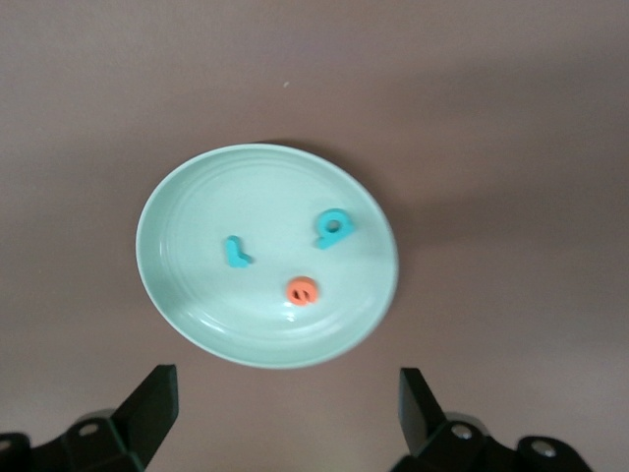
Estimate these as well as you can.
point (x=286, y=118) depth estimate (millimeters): 264
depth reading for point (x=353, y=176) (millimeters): 280
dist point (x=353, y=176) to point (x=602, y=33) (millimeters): 174
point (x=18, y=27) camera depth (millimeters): 247
